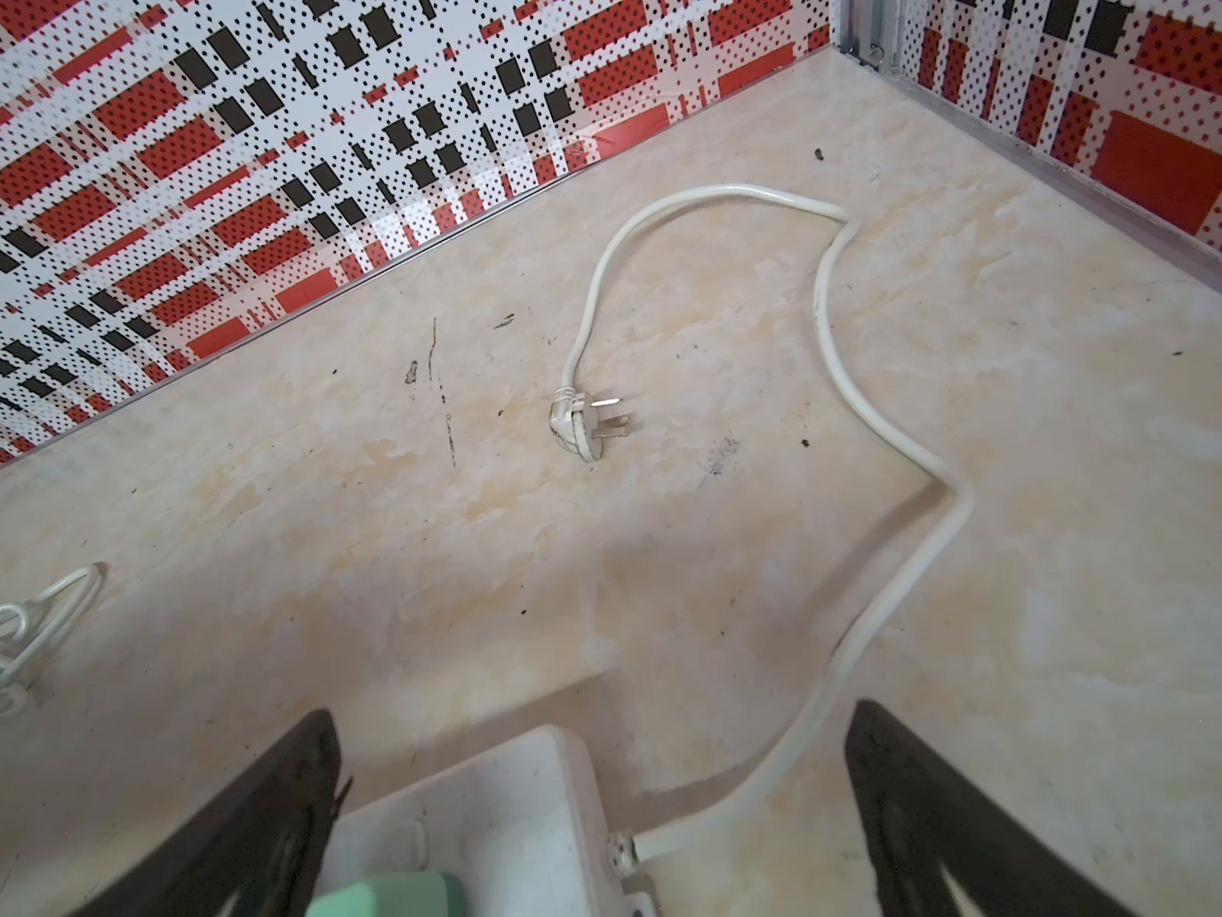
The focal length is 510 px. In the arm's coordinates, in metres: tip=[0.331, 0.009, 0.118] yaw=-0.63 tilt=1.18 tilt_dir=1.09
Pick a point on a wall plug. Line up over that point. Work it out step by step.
Wall plug: pixel (587, 432)
Where the gripper would land: (693, 817)
Gap right in the picture ≈ -0.028 m
Gap up in the picture ≈ 0.145 m
Picture right, in the arm's axes = (cos(yaw), sin(yaw)) = (cos(-0.63), sin(-0.63)) = (0.808, -0.589)
Picture up, in the arm's axes = (-sin(yaw), cos(yaw)) = (0.589, 0.808)
Move = gap right × picture right + gap up × picture up = -0.028 × (0.808, -0.589) + 0.145 × (0.589, 0.808) = (0.063, 0.134) m
Target = tip + move = (0.331, 0.009) + (0.063, 0.134) = (0.394, 0.143) m
Length of the move = √(0.063² + 0.134²) = 0.148 m
Lined up already (within 0.02 m)? 0.148 ≥ 0.02, so no
